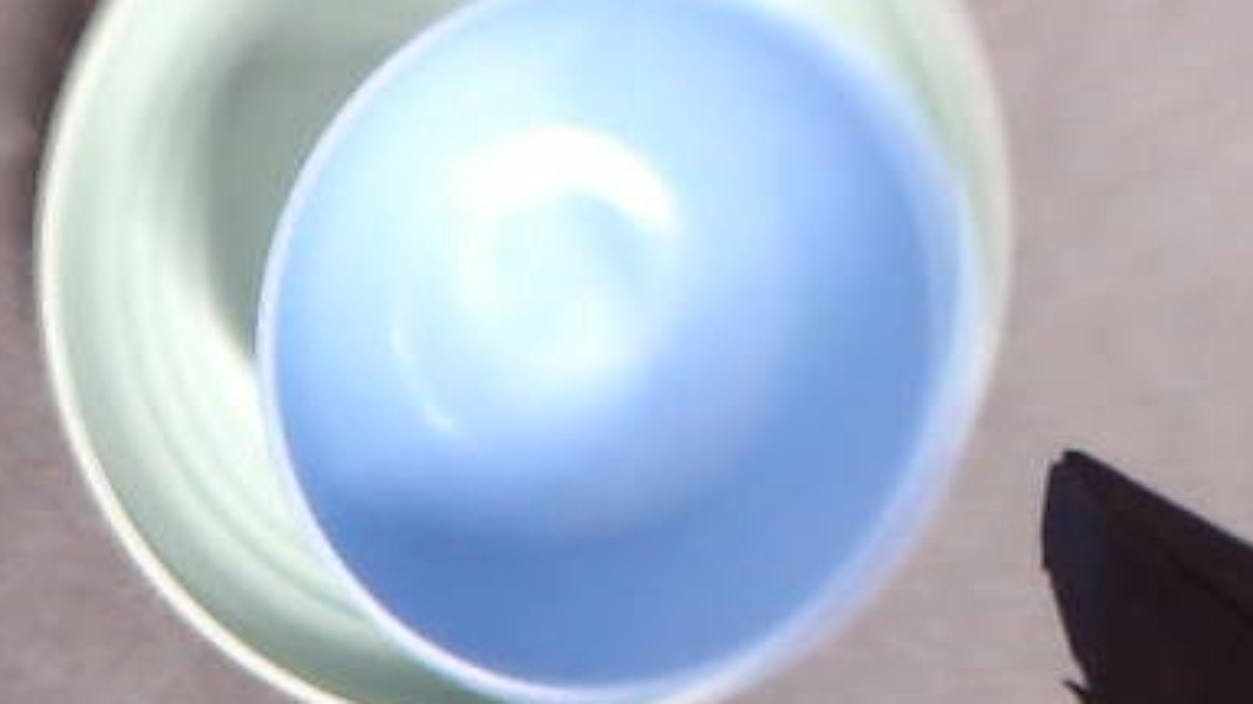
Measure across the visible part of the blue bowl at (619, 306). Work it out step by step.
Physical span ~ 13.5 cm
Edge pixels: (441, 670), (787, 16)
Apparent span = sqrt((787 - 441)**2 + (670 - 16)**2) = 740 px
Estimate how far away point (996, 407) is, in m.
0.354
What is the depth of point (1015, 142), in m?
0.353
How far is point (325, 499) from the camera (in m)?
0.271
